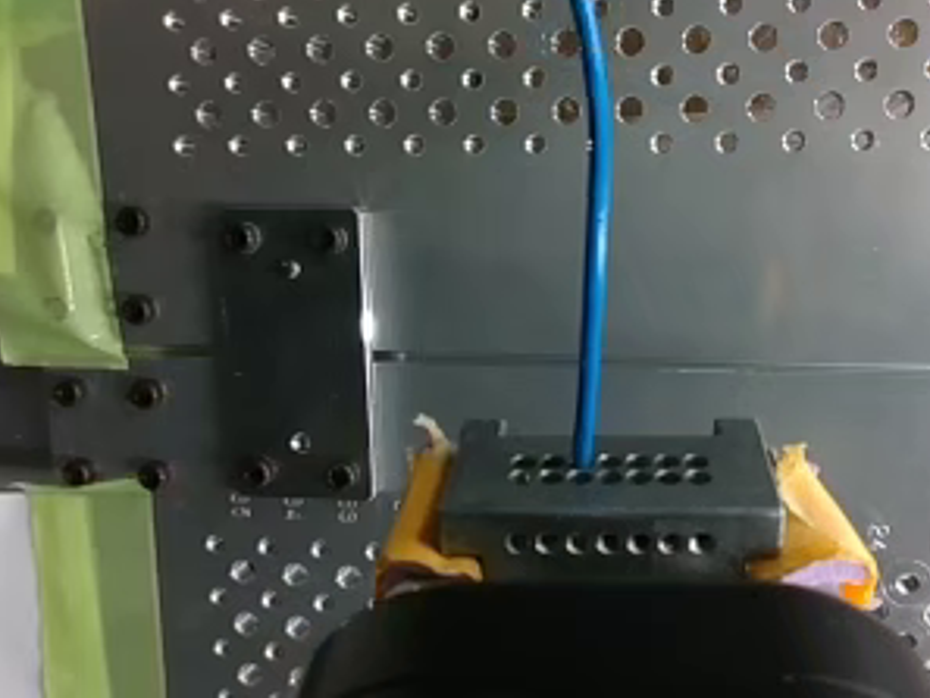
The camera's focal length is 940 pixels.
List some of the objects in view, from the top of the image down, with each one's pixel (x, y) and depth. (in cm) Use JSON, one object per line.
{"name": "black metal bracket", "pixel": [289, 286], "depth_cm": 31.5}
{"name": "green tape", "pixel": [95, 555], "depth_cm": 34.9}

